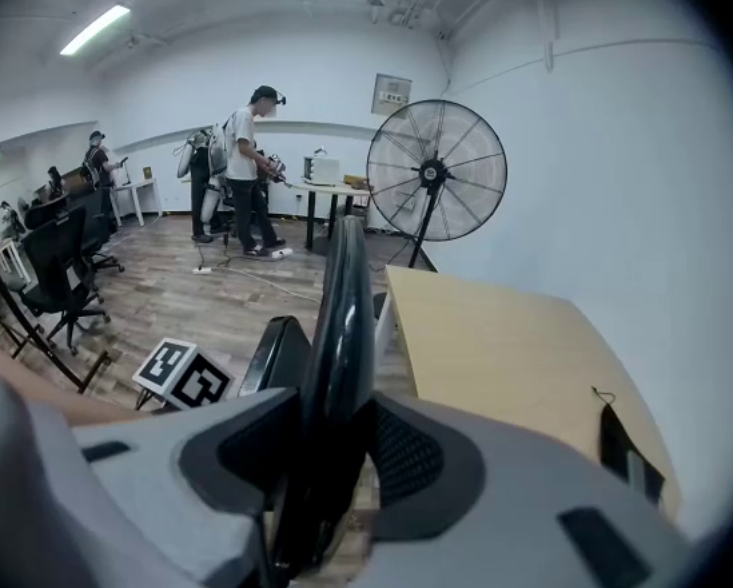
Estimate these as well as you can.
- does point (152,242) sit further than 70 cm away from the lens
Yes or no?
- Yes.
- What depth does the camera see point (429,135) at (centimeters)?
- 93.5 cm.
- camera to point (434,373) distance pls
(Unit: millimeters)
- 360 mm.
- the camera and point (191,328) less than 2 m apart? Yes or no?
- Yes.
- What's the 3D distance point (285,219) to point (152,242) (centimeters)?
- 206.2 cm.
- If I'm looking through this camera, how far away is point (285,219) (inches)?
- 119.1 in.
